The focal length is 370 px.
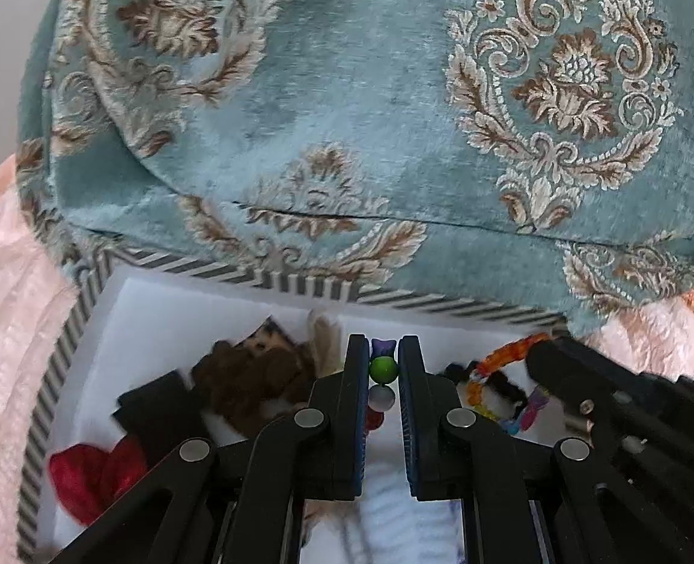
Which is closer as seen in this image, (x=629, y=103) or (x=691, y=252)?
(x=629, y=103)

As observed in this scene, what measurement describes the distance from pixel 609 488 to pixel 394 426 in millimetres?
168

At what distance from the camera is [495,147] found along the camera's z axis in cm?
24.0

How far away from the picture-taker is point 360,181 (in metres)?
0.260

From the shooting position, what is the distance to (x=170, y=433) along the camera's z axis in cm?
16.9

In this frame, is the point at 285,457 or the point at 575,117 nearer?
the point at 285,457

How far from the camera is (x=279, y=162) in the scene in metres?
0.265

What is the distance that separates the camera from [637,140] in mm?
223

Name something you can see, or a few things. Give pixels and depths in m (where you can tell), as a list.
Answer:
- multicoloured bead bracelet [384,367]
- teal patterned cushion [416,77]: 0.220 m
- brown scrunchie [253,378]: 0.198 m
- red scrunchie [91,474]

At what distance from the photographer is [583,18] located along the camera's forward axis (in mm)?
180

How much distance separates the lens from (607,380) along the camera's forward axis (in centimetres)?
10.3

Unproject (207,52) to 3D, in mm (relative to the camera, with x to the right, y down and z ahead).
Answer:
(-107, -165, 220)

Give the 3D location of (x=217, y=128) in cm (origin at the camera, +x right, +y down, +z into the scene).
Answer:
(-10.1, -11.4, 25.4)

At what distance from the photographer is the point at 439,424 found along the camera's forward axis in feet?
0.257

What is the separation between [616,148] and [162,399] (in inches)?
14.48

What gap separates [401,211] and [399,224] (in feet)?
0.035

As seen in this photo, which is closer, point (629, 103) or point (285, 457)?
point (285, 457)

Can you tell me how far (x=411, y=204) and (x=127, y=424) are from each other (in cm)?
23.7
